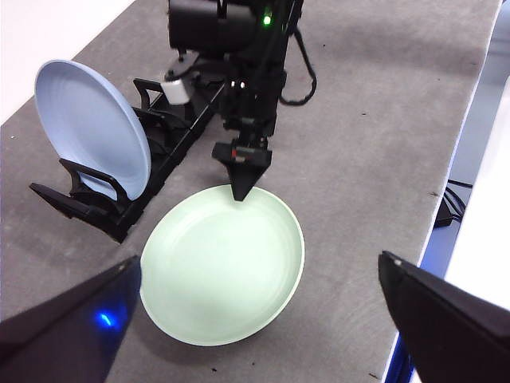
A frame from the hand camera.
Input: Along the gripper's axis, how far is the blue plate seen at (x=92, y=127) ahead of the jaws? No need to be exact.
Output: Around 15 inches to go.
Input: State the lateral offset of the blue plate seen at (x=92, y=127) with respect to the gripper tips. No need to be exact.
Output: Something like 9 inches to the left.
